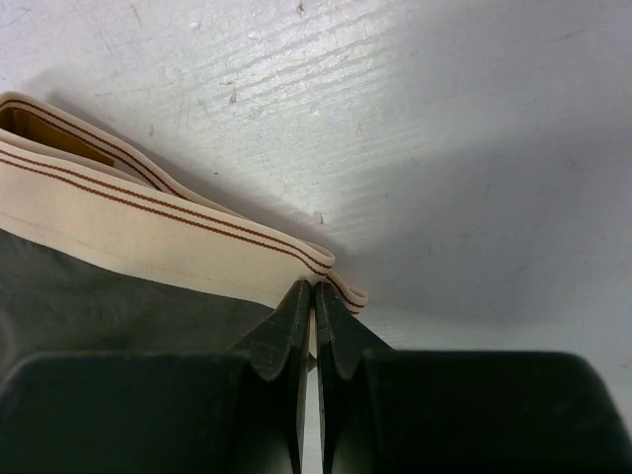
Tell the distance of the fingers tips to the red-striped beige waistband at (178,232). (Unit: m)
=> 0.053
